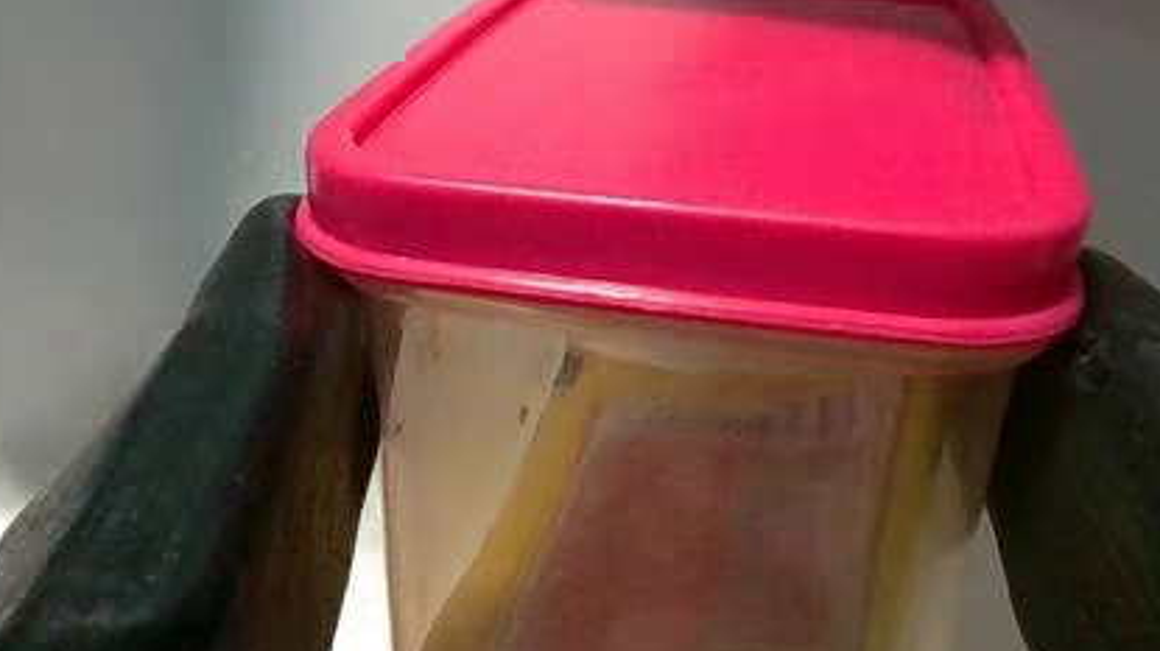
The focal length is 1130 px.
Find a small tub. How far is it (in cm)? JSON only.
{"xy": [711, 238], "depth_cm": 7.4}
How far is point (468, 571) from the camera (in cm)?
9.9
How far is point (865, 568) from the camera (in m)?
0.09
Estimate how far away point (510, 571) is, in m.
0.10
